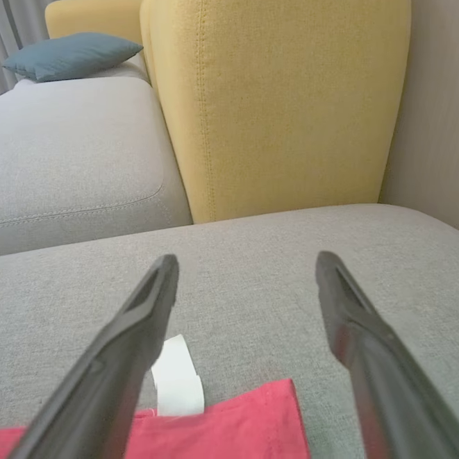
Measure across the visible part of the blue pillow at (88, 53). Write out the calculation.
Physical size ≈ 55.1 cm
Edge pixels: (11, 70), (136, 43)
Size in pixels = √((136 − 11)² + (70 − 43)²) = 128 px
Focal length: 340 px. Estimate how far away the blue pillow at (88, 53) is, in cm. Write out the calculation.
Depth = focal length × physical size / size in pixels = 340 × 55.1 / 128 = 146.4 cm
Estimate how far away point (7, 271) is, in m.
0.317
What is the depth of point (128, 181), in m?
0.548
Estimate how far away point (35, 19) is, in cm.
284.2
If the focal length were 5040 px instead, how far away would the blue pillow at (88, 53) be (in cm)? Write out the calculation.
Depth = focal length × physical size / size in pixels = 5040 × 55.1 / 128 = 2169.6 cm
